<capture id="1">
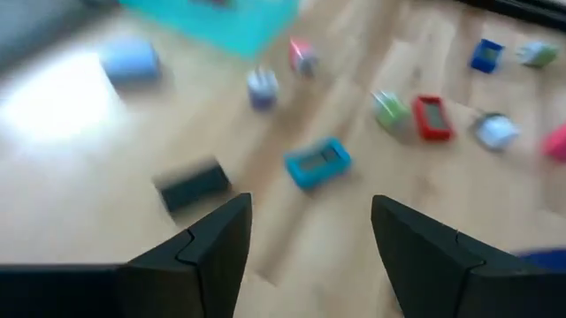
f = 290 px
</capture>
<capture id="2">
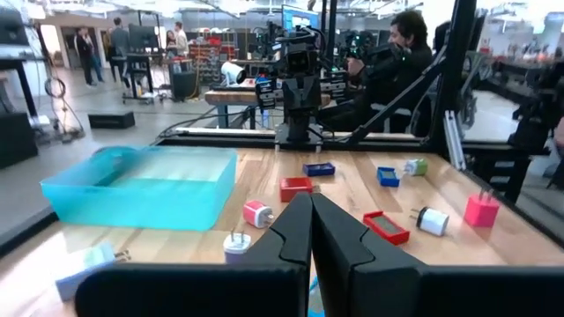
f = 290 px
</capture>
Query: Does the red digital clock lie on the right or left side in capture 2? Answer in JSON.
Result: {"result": "right"}
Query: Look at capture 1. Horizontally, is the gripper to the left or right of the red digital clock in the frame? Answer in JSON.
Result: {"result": "left"}
